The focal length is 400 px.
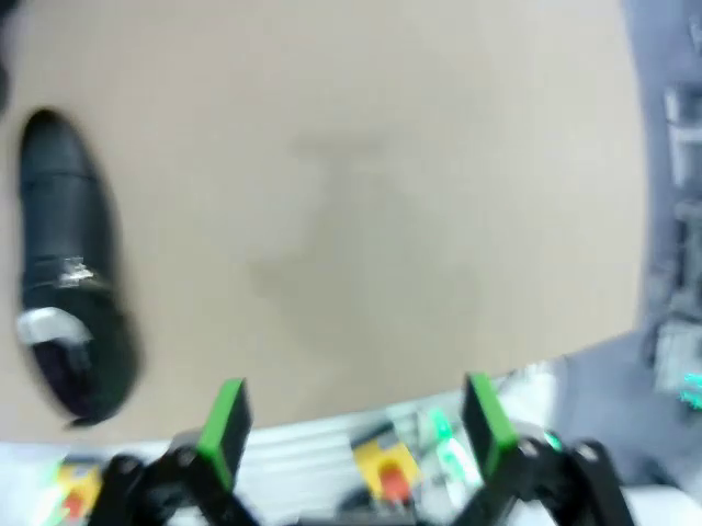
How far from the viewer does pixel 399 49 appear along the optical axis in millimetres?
323

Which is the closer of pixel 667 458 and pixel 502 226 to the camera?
pixel 502 226

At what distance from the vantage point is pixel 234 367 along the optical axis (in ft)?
1.175

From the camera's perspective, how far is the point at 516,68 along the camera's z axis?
0.346 metres

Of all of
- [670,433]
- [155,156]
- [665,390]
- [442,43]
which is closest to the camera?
[155,156]

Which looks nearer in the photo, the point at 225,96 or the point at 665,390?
the point at 225,96

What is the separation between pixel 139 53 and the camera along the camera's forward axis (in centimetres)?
28.0

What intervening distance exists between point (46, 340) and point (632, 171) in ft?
2.055

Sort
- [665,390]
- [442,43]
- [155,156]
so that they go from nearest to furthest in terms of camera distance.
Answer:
[155,156] < [442,43] < [665,390]

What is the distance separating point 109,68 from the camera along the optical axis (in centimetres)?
27.7

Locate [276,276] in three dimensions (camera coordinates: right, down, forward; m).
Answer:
(-0.064, 0.005, 0.347)

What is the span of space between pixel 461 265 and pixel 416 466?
1.046ft

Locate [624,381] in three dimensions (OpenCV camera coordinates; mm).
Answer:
(1458, 591, 1701)

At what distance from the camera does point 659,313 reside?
1.660m

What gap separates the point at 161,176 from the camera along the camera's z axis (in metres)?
0.309

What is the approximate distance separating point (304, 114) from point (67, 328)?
0.257m

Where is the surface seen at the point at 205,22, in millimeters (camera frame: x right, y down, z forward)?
(-127, -218, 286)

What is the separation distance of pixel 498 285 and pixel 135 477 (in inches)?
14.74

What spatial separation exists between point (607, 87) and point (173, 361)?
565mm

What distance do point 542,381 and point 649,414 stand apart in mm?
2103

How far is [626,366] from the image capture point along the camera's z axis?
5.496 ft

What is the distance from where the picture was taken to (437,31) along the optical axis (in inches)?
12.78

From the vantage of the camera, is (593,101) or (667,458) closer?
(593,101)
